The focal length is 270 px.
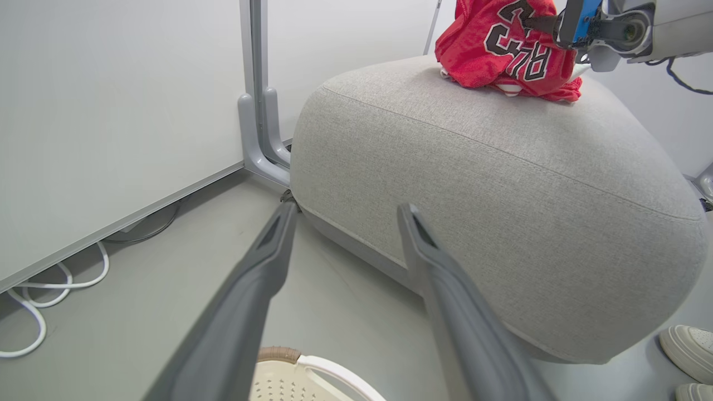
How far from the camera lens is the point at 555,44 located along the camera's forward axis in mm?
332

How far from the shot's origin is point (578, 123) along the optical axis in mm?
344

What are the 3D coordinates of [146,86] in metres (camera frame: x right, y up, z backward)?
(-0.334, 0.170, -0.424)

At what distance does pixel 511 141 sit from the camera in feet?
1.024

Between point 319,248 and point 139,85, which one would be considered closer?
point 139,85

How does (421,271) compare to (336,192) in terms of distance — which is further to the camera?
(336,192)

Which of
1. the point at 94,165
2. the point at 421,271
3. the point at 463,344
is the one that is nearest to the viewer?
the point at 463,344

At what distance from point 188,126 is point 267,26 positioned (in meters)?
0.272

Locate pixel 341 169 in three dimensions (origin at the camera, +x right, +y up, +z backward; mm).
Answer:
(-20, 35, -416)

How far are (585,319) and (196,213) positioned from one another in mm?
713

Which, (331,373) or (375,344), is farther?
(375,344)

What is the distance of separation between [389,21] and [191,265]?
100.2 cm

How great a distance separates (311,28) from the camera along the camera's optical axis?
683mm

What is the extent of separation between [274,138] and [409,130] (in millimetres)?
476

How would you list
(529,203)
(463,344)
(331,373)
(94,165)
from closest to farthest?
1. (463,344)
2. (331,373)
3. (529,203)
4. (94,165)

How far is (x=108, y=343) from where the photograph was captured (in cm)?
38.4

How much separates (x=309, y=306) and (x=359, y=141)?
30.5 cm

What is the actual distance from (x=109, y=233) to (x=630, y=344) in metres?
0.781

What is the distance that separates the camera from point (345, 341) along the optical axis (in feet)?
1.446

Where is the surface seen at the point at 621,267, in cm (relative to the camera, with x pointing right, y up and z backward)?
(26.9, -7.7, -26.2)

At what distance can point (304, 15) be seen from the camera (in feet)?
2.128

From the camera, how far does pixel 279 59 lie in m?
0.645

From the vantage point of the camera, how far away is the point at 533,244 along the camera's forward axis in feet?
0.982
